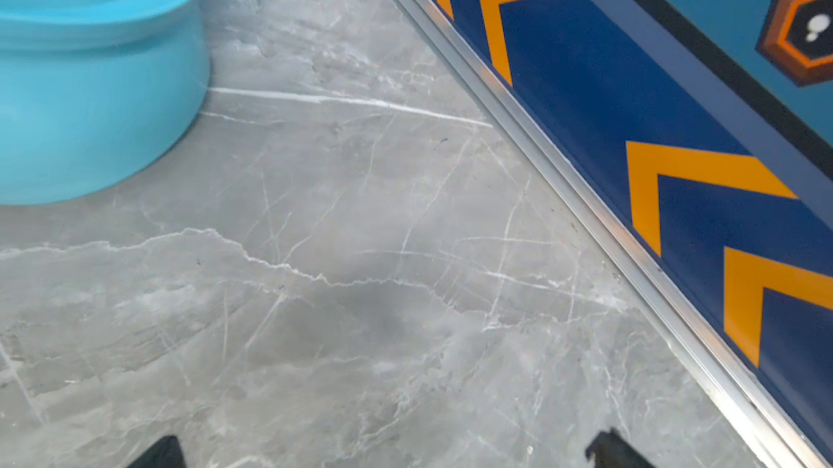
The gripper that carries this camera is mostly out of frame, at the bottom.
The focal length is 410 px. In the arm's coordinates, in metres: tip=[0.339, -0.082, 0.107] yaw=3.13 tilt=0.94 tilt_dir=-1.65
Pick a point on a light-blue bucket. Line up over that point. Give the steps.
Light-blue bucket: at (22, 107)
Going straight down, the gripper lands at: (370, 454)
Gap right in the image: about -0.137 m
Gap up in the image: about 0.107 m
Image right, in the arm's axes = (cos(yaw), sin(yaw)) = (cos(3.13), sin(3.13)) = (-1.000, 0.012)
Image up, in the arm's axes = (-sin(yaw), cos(yaw)) = (-0.012, -1.000)
Move = gap right * image right + gap up * image up = -0.137 * (-1.000, 0.012) + 0.107 * (-0.012, -1.000) = (0.136, -0.109) m
Target = tip + move = (0.339, -0.082) + (0.136, -0.109) = (0.475, -0.191) m
Length of the move = sqrt(0.136^2 + (-0.109)^2) = 0.174 m
Lined up before the move (within 0.02 m)? 0.174 >= 0.02, so no
